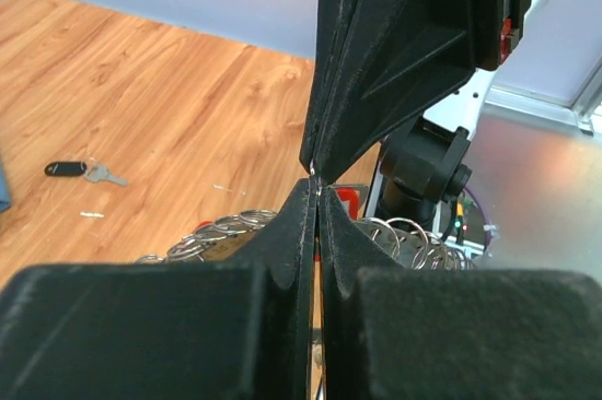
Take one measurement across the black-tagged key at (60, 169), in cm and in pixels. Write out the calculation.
Physical size ≈ 4.9 cm
Endpoints: (45, 169), (85, 169)
Size in pixels = 85 - 45 = 40 px
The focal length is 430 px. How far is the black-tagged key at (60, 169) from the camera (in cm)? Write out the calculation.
Depth = focal length * physical size / size in pixels = 430 * 4.9 / 40 = 52.7 cm
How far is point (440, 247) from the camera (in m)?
0.495
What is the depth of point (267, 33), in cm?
77.1
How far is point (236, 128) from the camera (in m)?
0.593
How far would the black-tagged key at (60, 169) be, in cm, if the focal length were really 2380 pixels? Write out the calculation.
Depth = focal length * physical size / size in pixels = 2380 * 4.9 / 40 = 291.6 cm
